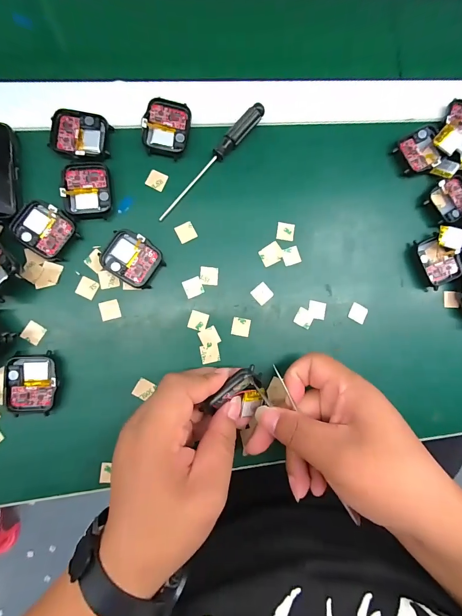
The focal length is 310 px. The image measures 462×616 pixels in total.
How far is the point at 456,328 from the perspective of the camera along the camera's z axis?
0.29 metres

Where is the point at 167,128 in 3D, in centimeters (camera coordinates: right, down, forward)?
(-5.5, -15.3, 26.4)

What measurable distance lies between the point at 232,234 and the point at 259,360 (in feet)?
0.37

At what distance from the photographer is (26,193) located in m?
0.25

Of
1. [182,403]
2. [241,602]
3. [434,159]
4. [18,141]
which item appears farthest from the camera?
[434,159]

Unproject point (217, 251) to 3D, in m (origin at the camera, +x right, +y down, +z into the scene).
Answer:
(-0.011, -0.049, 0.269)

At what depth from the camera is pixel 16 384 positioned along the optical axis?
0.23 m

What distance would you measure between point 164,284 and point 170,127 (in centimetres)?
13.4

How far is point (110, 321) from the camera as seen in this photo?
25.4cm

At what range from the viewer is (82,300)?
25.3 centimetres

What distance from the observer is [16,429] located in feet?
0.79

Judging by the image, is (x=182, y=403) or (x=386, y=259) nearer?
(x=182, y=403)

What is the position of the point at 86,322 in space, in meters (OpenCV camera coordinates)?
(-0.118, 0.012, 0.252)

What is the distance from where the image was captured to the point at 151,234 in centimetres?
26.0

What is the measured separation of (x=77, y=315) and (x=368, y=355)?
0.25 metres

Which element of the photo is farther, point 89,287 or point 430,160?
point 430,160

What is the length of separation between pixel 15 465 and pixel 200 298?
0.634 feet

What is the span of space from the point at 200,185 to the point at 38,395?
21.5 centimetres

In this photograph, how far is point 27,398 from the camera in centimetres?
23.7

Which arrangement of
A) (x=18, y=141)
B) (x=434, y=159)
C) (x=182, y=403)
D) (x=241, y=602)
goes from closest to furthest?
(x=182, y=403), (x=241, y=602), (x=18, y=141), (x=434, y=159)

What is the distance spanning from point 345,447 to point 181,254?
18.9 centimetres

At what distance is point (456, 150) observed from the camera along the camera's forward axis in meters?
0.28
